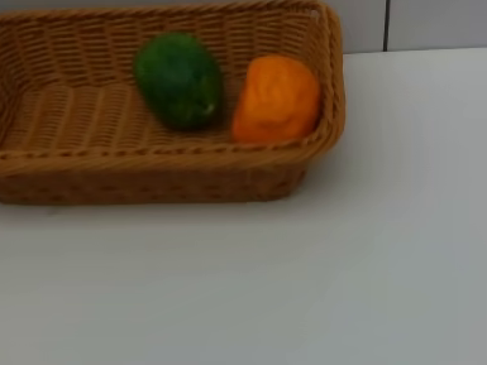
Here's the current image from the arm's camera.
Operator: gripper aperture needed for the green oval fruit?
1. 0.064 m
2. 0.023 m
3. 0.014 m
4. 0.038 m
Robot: 1
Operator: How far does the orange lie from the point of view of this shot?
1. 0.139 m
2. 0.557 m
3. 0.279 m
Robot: 2
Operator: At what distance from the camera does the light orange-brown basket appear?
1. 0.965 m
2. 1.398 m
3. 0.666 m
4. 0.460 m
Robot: 3
